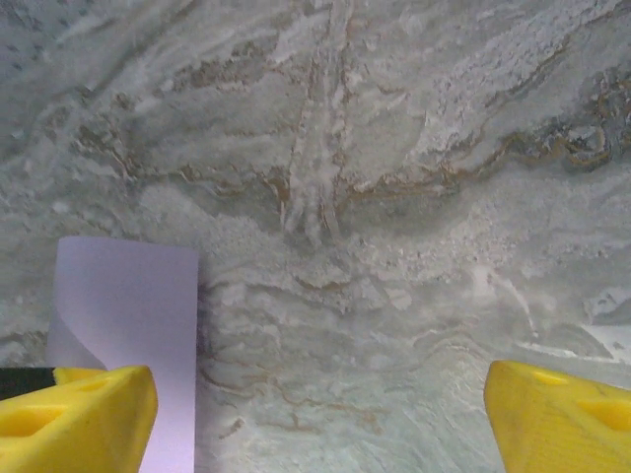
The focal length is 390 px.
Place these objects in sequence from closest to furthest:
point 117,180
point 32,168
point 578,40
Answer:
point 578,40 < point 117,180 < point 32,168

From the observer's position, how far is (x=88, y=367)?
0.833 feet

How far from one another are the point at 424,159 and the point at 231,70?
19.7cm

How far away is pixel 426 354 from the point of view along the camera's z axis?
21.2 centimetres

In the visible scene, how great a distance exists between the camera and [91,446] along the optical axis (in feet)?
0.230

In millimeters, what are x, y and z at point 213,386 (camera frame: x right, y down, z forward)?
(-75, 109, 277)

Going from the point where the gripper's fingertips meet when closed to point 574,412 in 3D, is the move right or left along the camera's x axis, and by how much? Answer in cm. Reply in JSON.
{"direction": "right", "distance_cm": 4.3}

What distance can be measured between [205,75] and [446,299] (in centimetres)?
28.5

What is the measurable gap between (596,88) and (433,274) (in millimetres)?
128

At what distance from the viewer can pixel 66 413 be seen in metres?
0.069

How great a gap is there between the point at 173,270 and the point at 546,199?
0.236 m

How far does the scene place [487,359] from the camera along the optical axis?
19.8cm

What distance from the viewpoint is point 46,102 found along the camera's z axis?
488 mm

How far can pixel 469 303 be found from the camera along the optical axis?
0.679 ft

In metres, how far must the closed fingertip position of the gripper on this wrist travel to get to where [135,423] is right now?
0.043

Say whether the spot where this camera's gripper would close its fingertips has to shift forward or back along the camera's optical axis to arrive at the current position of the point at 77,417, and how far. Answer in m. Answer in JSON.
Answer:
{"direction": "back", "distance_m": 0.026}

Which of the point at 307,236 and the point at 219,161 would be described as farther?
the point at 219,161

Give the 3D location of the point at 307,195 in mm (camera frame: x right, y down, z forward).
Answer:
(-7, -29, 271)

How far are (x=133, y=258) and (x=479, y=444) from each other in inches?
9.57

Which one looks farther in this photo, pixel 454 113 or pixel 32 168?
pixel 32 168

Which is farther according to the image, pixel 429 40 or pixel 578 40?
pixel 429 40

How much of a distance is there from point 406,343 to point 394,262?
4.7cm

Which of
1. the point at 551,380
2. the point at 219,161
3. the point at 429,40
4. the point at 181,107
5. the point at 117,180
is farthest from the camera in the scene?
the point at 117,180

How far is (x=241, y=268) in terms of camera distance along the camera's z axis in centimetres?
28.6

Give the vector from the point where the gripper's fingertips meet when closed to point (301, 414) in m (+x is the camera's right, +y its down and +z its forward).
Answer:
(-0.011, 0.076, 0.148)

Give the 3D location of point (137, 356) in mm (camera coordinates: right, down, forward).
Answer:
(-120, 80, 255)

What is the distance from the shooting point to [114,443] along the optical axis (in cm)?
7.8
